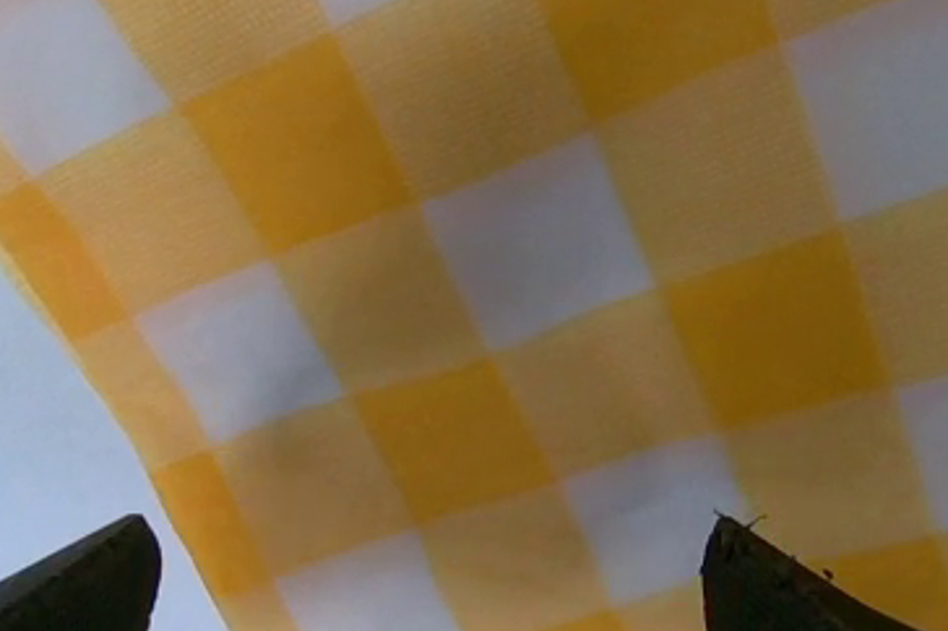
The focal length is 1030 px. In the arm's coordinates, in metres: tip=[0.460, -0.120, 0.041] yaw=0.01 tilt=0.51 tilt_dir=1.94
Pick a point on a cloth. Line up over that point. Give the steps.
Cloth: pixel (511, 181)
Spot straight below the gripper: (447, 481)
Gap right in the image ≈ 0.010 m
Gap up in the image ≈ 0.048 m
Image right, in the arm's axes = (cos(yaw), sin(yaw)) = (cos(0.01), sin(0.01)) = (1.000, 0.010)
Image up, in the arm's axes = (-sin(yaw), cos(yaw)) = (-0.010, 1.000)
Move = gap right × image right + gap up × image up = 0.010 × (1.000, 0.010) + 0.048 × (-0.010, 1.000) = (0.010, 0.048) m
Target = tip + move = (0.460, -0.120) + (0.010, 0.048) = (0.470, -0.072) m
Distance to move = √(0.010² + 0.048²) = 0.049 m
Already lined up (within 0.02 m)? 0.049 ≥ 0.02, so no
